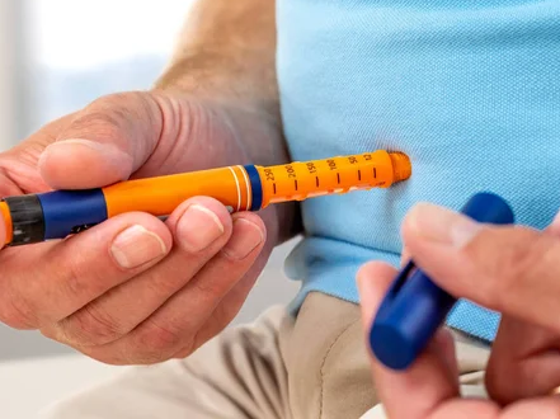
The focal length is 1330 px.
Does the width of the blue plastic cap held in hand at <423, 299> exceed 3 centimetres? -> No.
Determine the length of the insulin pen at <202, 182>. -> Approximately 15.0 centimetres.
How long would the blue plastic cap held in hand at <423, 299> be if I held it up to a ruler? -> Approximately 5.8 centimetres.
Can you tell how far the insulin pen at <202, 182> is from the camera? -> Approximately 49.0 centimetres.
